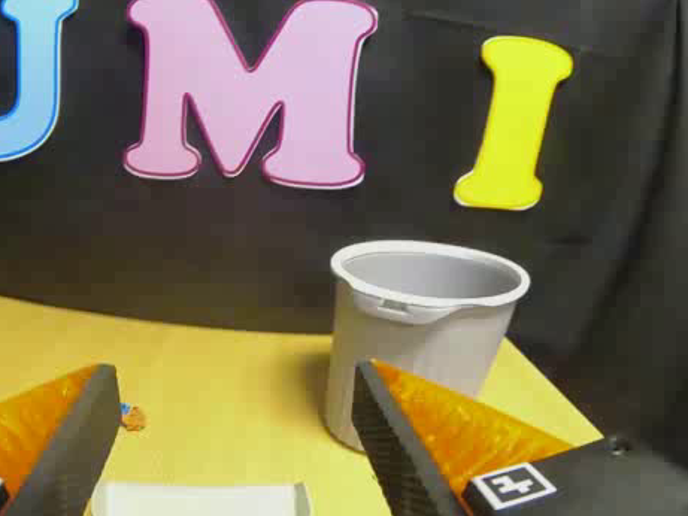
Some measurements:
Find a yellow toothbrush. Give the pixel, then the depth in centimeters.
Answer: I don't see the yellow toothbrush anywhere in the frame.
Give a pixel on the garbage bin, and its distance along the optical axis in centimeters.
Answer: column 424, row 328, 45 centimeters
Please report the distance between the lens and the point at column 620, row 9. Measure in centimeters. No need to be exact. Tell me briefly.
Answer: The point at column 620, row 9 appears at a camera distance of 66 centimeters.
